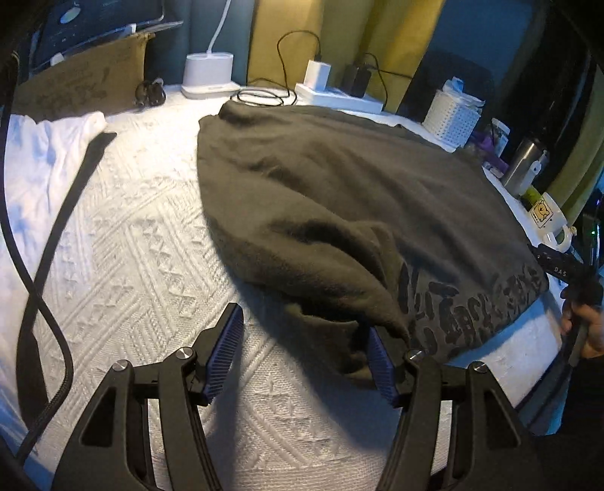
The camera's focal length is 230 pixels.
Between the surface at column 239, row 427 and the surface at column 190, row 104, the lens is nearest to the surface at column 239, row 427.
Between the surface at column 239, row 387 and the surface at column 196, row 127, the object deeper in the scene is the surface at column 196, row 127.
Of the surface at column 140, row 296 and the surface at column 490, row 286, the camera is farther from the surface at column 490, row 286.
From the lens, the surface at column 335, row 117 is about 291 mm away.
